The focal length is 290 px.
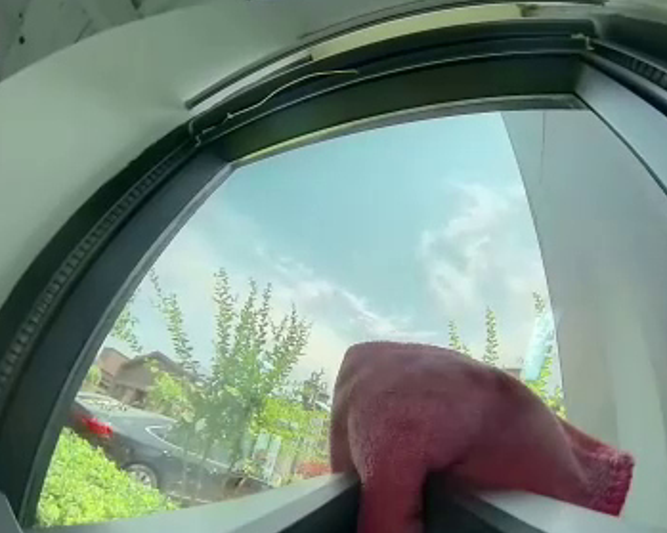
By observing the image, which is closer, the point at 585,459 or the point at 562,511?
the point at 562,511

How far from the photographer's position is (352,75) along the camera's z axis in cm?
41.0

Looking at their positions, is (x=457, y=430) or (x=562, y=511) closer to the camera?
(x=562, y=511)

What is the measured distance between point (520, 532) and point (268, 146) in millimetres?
636

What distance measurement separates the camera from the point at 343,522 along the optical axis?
0.071m

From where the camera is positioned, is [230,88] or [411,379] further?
[230,88]

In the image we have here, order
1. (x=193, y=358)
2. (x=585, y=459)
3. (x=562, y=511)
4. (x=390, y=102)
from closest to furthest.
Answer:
1. (x=562, y=511)
2. (x=585, y=459)
3. (x=390, y=102)
4. (x=193, y=358)

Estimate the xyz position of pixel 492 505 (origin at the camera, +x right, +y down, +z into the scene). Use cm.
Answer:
(4.0, 6.3, 5.2)

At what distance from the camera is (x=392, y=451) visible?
3.21 inches

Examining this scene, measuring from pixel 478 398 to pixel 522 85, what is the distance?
18.39 inches

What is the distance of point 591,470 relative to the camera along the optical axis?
66mm

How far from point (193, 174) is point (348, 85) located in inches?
12.61

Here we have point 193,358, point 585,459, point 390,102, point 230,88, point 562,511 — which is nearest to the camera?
point 562,511

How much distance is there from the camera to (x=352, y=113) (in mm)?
479

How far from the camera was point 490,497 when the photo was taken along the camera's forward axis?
0.056m

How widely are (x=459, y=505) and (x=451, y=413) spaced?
0.031 metres

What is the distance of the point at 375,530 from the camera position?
72 mm

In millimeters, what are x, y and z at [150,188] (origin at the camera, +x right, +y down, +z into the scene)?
(-308, -139, 477)

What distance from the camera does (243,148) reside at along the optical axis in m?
0.591

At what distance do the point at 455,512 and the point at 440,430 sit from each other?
2.8 centimetres

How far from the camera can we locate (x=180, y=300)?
274.4 cm

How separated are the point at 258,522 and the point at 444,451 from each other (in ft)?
0.205

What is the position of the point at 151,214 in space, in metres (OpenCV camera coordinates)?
(-0.301, -0.094, 0.473)
